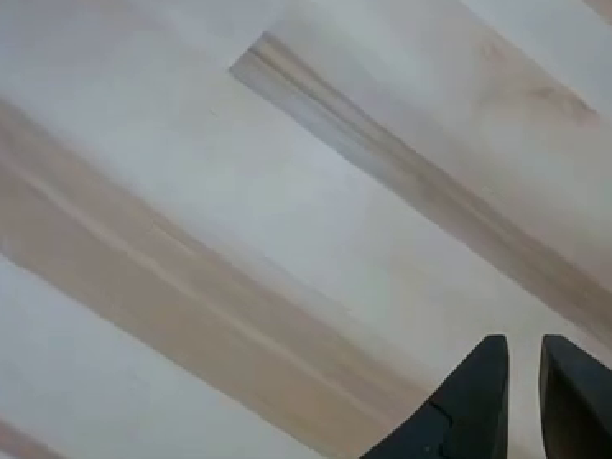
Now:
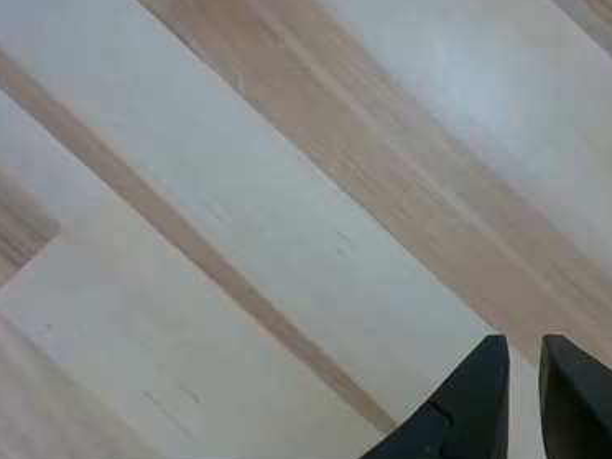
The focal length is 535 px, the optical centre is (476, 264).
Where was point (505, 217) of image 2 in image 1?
[294, 332]
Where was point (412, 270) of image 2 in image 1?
[208, 395]
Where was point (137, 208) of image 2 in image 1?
out of view
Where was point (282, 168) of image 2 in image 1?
[64, 321]
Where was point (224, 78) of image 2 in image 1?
out of view
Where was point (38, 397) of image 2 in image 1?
out of view
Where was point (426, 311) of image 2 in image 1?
[227, 431]
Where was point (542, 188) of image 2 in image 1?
[324, 301]
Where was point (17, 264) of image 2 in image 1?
out of view
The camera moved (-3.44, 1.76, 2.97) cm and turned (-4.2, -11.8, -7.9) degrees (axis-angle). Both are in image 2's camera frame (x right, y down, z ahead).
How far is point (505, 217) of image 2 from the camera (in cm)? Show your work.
Match in image 1: (294, 332)
Lens distortion: small
Corrected for the turn = (294, 332) rotated by (4.2, 11.8, 7.9) degrees = (406, 273)
Parallax in x = 406 - 505 = -99 px
Pixels from centre = 406 - 476 = -70 px
Depth = (focal length * move right - pixels from centre * move ahead) / parallax = (535 * (-3.44) - (-70) * 2.97) / (-99) = (-1840.4 - (-207.9)) / (-99) = -1632.5 / (-99) = 16.5 cm
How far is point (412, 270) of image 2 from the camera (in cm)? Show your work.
Match in image 1: (208, 395)
Lens distortion: small
Corrected for the turn = (208, 395) rotated by (4.2, 11.8, 7.9) degrees = (326, 318)
Parallax in x = 326 - 412 = -86 px
Pixels from centre = 326 - 476 = -150 px
Depth = (focal length * move right - pixels from centre * move ahead) / parallax = (535 * (-3.44) - (-150) * 2.97) / (-86) = (-1840.4 - (-445.5)) / (-86) = -1394.9 / (-86) = 16.2 cm
